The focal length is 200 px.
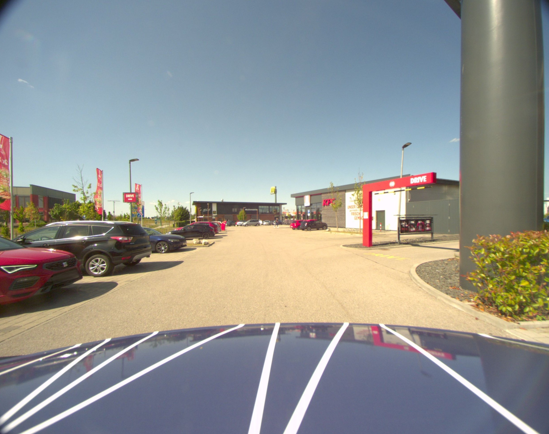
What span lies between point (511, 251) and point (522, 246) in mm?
139

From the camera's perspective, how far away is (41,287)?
12.9 feet

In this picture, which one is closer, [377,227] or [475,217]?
[475,217]

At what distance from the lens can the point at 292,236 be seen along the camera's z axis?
20.2 metres

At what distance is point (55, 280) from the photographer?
419 cm

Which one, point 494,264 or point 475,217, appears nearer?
point 494,264

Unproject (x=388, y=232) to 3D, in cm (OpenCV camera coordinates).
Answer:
(1173, 165, 2064)

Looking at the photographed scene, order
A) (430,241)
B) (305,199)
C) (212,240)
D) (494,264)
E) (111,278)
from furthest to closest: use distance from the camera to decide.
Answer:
(305,199) > (212,240) > (430,241) > (111,278) > (494,264)

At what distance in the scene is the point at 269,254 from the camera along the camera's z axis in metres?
9.99

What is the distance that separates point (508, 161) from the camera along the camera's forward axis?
12.5ft

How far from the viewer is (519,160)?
3751 millimetres

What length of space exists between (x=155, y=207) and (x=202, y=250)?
68.2 feet

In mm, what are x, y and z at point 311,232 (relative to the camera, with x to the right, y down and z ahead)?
(4352, 1919, 23939)

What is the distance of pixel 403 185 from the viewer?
8621mm

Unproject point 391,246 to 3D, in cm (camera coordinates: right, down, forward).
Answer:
(656, 169, 1122)

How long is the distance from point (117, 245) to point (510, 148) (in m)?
9.82

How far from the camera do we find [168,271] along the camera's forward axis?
7.28m

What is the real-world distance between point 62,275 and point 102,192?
60.4 ft

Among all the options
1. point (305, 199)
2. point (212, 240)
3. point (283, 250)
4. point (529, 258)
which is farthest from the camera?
point (305, 199)

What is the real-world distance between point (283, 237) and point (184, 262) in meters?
11.3

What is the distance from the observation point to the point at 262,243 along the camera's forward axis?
599 inches

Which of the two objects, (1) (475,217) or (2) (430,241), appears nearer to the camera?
(1) (475,217)

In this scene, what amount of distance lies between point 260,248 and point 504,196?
10.6m
